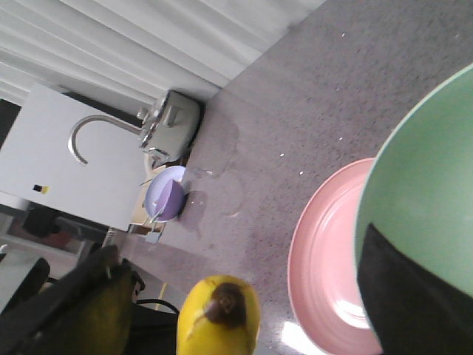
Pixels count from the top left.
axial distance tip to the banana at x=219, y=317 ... 7 mm.
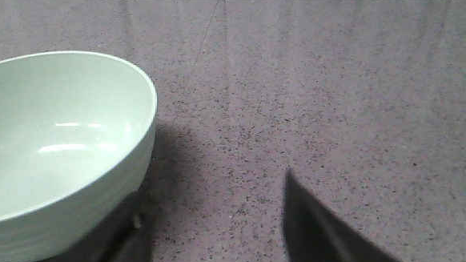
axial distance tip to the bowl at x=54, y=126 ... 252 mm.
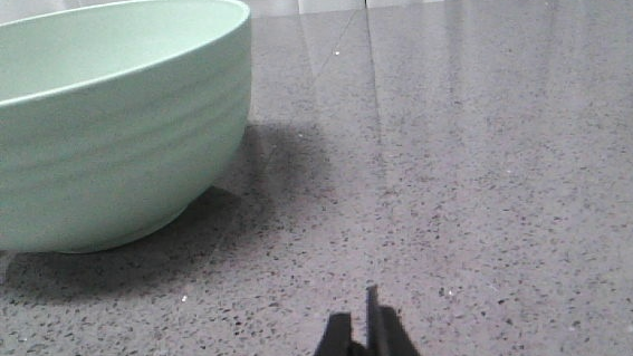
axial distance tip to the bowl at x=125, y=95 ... 108 mm.
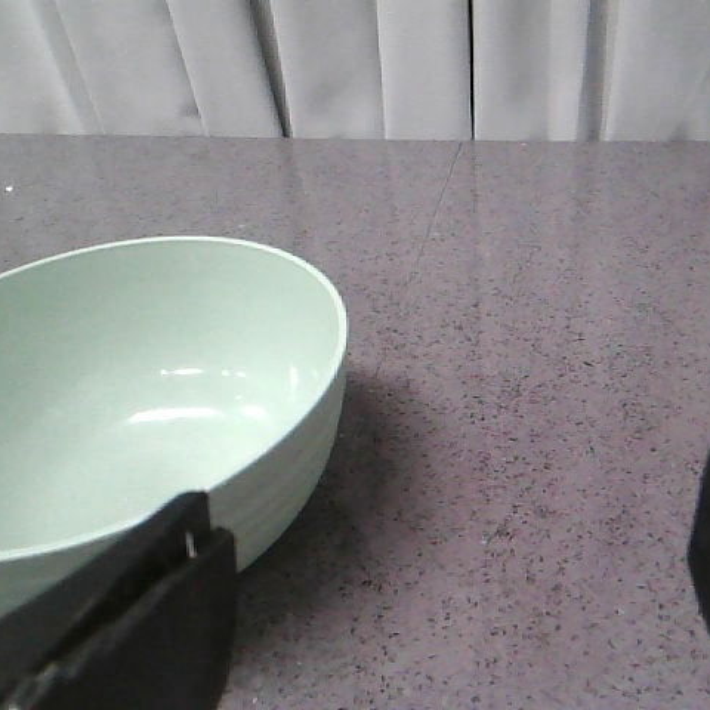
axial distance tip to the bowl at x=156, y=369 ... 252 mm.
